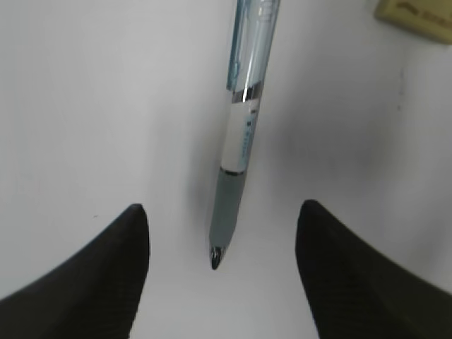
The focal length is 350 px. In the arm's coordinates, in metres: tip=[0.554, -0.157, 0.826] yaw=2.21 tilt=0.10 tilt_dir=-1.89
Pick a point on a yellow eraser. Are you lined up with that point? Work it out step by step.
Yellow eraser: pixel (427, 18)
Going straight down, the gripper lands at: (227, 183)
Error right in the image ~ 0.076 m
Error up in the image ~ 0.070 m
Image right, in the arm's axes = (cos(yaw), sin(yaw)) = (cos(2.21), sin(2.21)) = (-0.597, 0.803)
Image up, in the arm's axes = (-sin(yaw), cos(yaw)) = (-0.803, -0.597)
Move = error right * image right + error up * image up = 0.076 * (-0.597, 0.803) + 0.070 * (-0.803, -0.597) = (-0.102, 0.019) m
New position = tip + move = (0.554, -0.157) + (-0.102, 0.019) = (0.452, -0.138) m
Distance to move = sqrt((-0.102)**2 + 0.019**2) = 0.104 m
Lined up (within 0.02 m)? 0.104 >= 0.02, so no
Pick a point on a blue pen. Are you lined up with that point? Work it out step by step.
Blue pen: pixel (256, 15)
Going straight down, the gripper lands at: (227, 183)
Error right in the image ~ 0.011 m
Error up in the image ~ 0.070 m
Image right, in the arm's axes = (cos(yaw), sin(yaw)) = (cos(2.21), sin(2.21)) = (-0.597, 0.803)
Image up, in the arm's axes = (-sin(yaw), cos(yaw)) = (-0.803, -0.597)
Move = error right * image right + error up * image up = 0.011 * (-0.597, 0.803) + 0.070 * (-0.803, -0.597) = (-0.063, -0.033) m
New position = tip + move = (0.554, -0.157) + (-0.063, -0.033) = (0.491, -0.190) m
Distance to move = sqrt((-0.063)**2 + (-0.033)**2) = 0.071 m
Lined up (within 0.02 m)? 0.071 >= 0.02, so no
